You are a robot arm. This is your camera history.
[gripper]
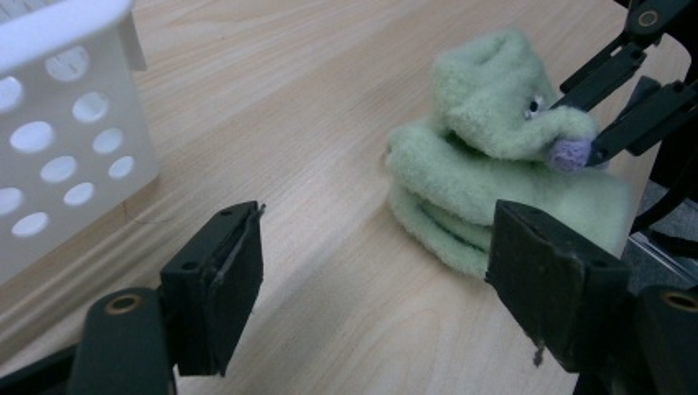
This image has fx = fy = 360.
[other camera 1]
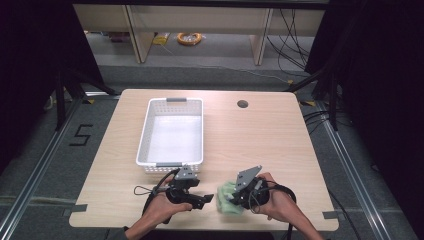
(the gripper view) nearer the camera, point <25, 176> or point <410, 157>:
Point <25, 176>
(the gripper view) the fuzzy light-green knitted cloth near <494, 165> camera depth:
13.5 cm
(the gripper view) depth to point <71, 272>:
12.2 cm
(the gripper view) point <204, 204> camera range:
14.6 cm
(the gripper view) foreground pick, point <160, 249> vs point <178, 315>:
Point <178, 315>
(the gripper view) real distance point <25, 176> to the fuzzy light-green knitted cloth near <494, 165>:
14.7 cm
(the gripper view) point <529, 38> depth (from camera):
27.4 cm
